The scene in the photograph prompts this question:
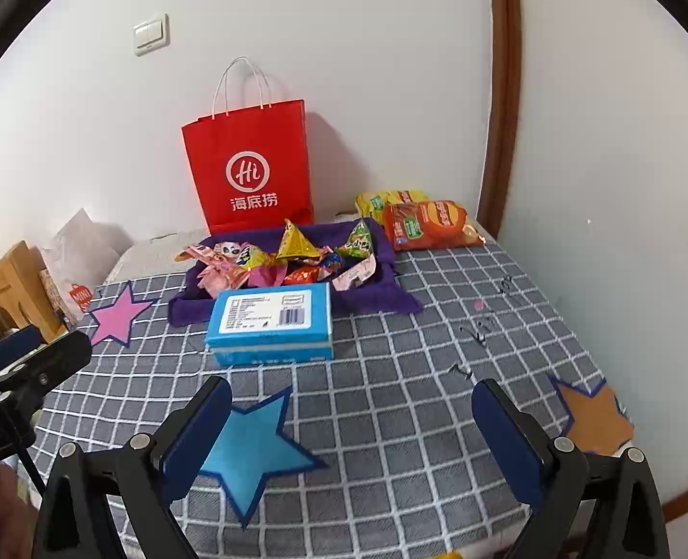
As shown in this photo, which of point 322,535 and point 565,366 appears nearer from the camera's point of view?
point 322,535

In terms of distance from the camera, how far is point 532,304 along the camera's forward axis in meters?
0.418

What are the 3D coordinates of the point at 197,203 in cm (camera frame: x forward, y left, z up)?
(64.5, 35.6, 18.8)

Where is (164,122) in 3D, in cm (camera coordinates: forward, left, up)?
(51.1, 40.6, 35.9)

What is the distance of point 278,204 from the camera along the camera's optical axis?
1.854 feet

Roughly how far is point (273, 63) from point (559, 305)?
81.1 cm

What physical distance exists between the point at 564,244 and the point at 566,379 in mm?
336

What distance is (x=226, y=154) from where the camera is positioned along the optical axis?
0.485 meters

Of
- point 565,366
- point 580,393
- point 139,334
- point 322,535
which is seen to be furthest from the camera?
point 139,334

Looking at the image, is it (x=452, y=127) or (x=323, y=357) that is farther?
(x=452, y=127)

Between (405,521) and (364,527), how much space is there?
40 mm

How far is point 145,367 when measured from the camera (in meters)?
0.350

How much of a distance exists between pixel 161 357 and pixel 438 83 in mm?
769

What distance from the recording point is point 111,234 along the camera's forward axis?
0.634 metres

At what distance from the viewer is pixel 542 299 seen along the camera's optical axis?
0.427m

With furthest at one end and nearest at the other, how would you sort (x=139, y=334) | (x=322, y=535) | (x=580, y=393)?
(x=139, y=334)
(x=580, y=393)
(x=322, y=535)

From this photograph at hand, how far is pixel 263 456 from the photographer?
0.858 feet

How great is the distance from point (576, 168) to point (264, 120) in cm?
60.0

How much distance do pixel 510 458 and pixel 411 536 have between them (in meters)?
0.217

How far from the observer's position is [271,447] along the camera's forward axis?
10.64 inches

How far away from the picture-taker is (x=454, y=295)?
1.465 feet

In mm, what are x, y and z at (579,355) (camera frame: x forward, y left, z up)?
(326, -348, -107)

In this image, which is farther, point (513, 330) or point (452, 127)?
point (452, 127)
